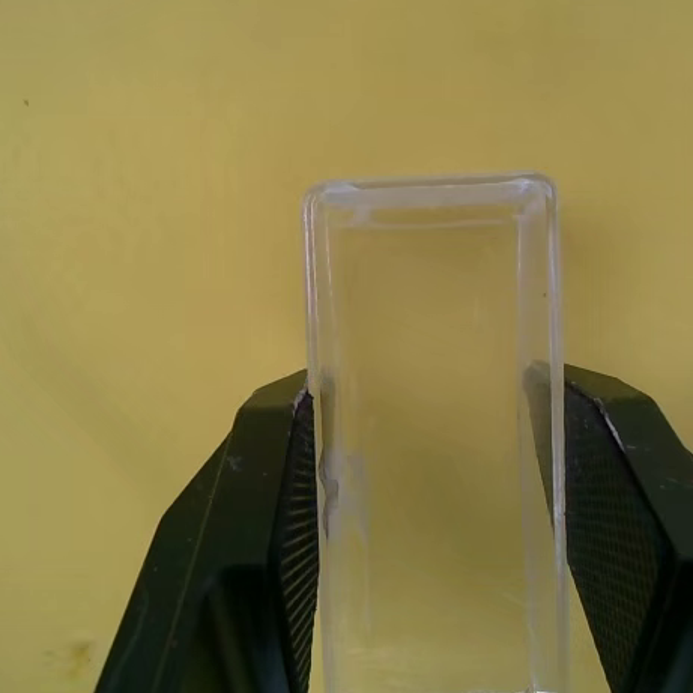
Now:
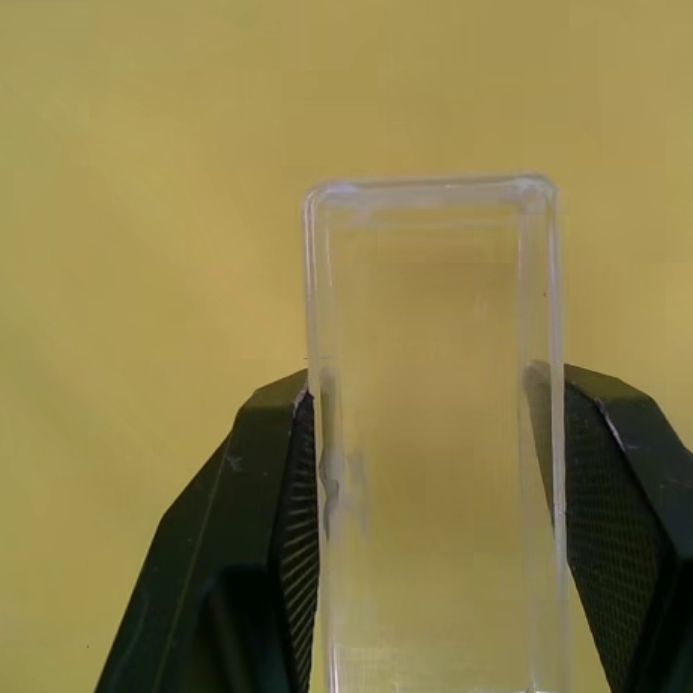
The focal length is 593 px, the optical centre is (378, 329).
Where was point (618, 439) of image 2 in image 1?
on the gripper
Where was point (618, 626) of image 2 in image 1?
on the gripper
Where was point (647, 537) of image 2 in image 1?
on the gripper
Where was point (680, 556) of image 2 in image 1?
on the gripper
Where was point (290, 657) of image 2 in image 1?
on the gripper
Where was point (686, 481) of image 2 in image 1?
on the gripper
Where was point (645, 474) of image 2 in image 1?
on the gripper
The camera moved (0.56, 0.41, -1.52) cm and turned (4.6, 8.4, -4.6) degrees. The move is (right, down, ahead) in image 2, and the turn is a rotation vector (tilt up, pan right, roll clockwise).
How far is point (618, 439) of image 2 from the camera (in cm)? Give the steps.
Match in image 1: it moves with the camera, so can't triangulate
Depth ≈ 6.8 cm
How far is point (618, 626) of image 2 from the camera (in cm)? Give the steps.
Match in image 1: it moves with the camera, so can't triangulate
Depth ≈ 6.8 cm
